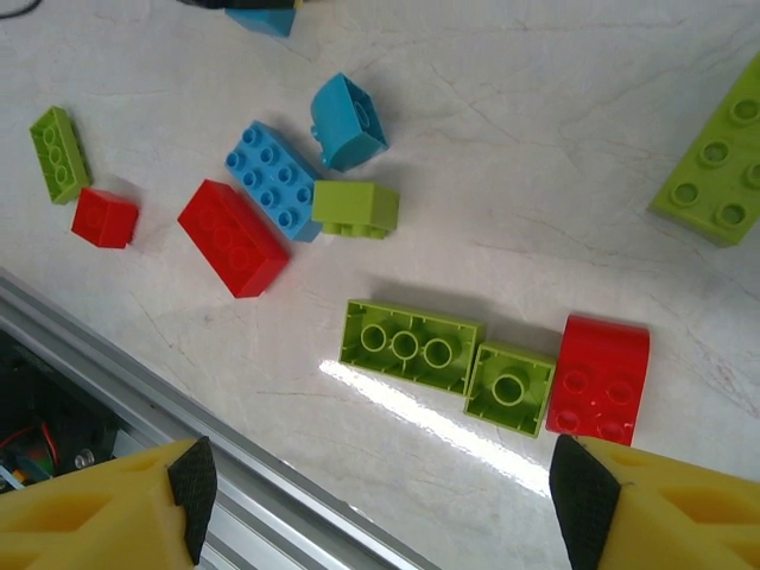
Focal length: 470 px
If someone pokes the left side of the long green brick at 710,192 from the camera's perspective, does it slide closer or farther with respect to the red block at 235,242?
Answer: farther
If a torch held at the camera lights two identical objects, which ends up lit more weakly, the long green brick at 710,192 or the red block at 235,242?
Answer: the red block
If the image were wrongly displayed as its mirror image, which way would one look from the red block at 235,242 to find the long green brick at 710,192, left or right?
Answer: left
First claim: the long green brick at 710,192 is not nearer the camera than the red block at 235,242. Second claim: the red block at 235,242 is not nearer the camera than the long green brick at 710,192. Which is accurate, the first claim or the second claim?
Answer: the second claim
